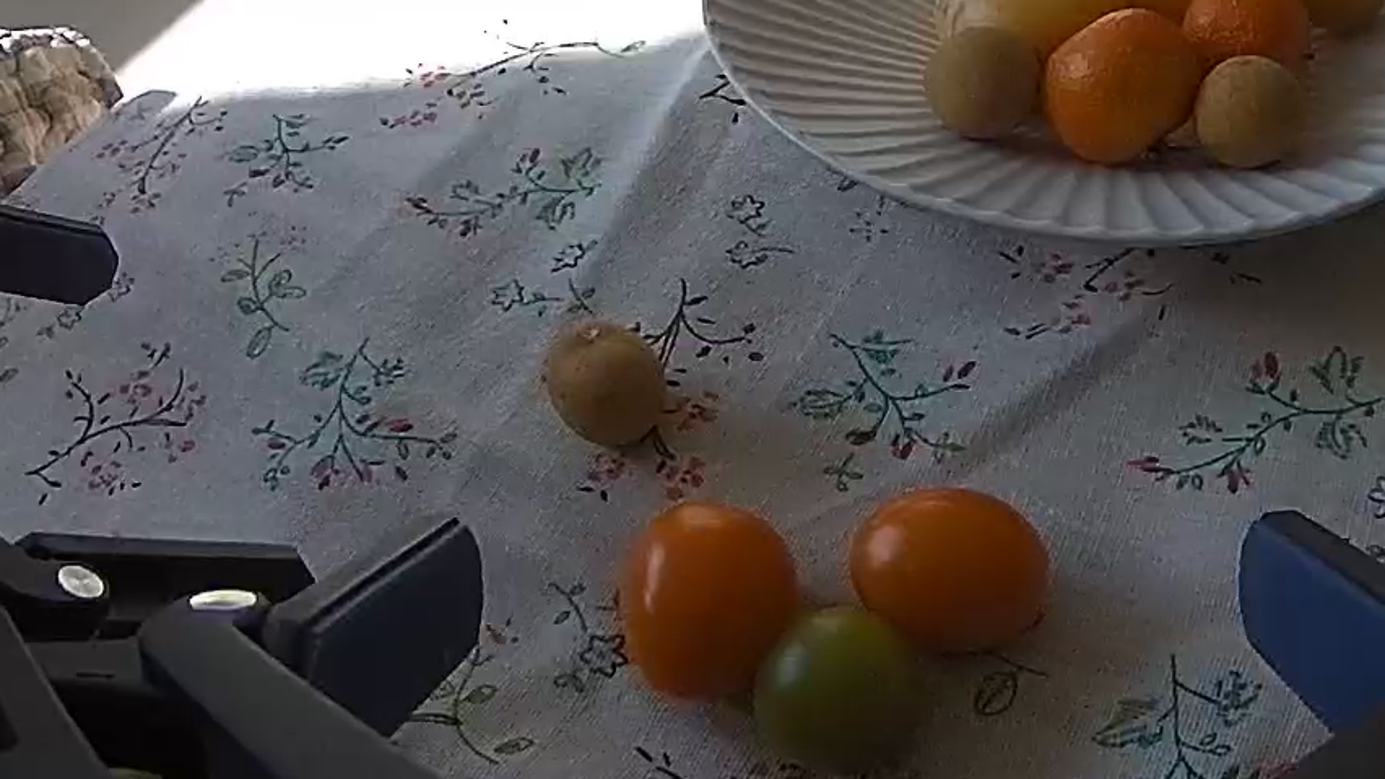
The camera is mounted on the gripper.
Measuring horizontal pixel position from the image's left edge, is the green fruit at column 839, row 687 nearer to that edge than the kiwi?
No.
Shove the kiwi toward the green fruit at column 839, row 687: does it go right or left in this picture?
Right.
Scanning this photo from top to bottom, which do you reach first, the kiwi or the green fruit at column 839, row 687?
The kiwi.
